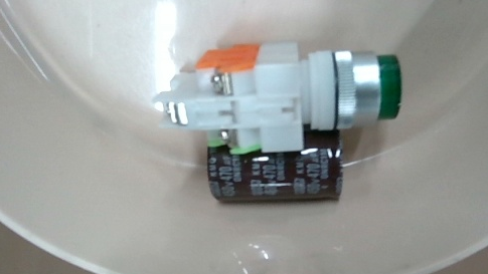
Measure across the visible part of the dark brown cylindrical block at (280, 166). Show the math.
Actual span ≈ 5.2 cm
Endpoints: (207, 169), (341, 164)
Span in the image = √((341 - 207)² + (169 - 164)²) = 134 px
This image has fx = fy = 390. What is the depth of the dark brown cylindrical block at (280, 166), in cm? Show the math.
Distance from the camera = focal length × actual span / span in the image = 390 × 5.2 / 134 = 15.1 cm
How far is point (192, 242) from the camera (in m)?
0.145
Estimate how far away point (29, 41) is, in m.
0.140
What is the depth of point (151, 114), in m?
0.159
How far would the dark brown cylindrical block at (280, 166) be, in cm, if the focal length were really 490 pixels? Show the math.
Distance from the camera = focal length × actual span / span in the image = 490 × 5.2 / 134 = 19.0 cm
